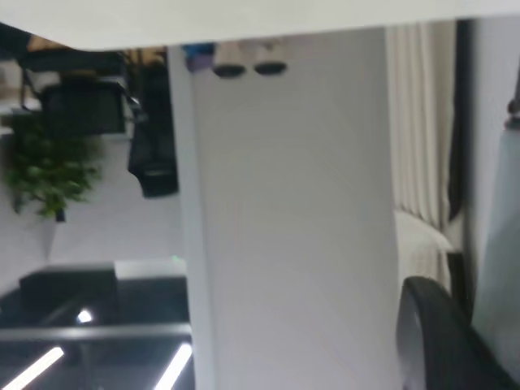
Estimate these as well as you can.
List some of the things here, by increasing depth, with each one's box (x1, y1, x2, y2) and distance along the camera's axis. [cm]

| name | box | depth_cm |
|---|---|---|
| beige curtain | [386, 21, 456, 288] | 121.5 |
| blue purple object | [183, 43, 214, 72] | 156.6 |
| black office chair | [39, 79, 126, 138] | 337.6 |
| fluorescent light | [154, 344, 193, 390] | 445.7 |
| fluorescent light | [3, 347, 64, 390] | 453.2 |
| fluorescent light | [77, 310, 93, 323] | 494.8 |
| green potted plant | [3, 114, 101, 218] | 534.8 |

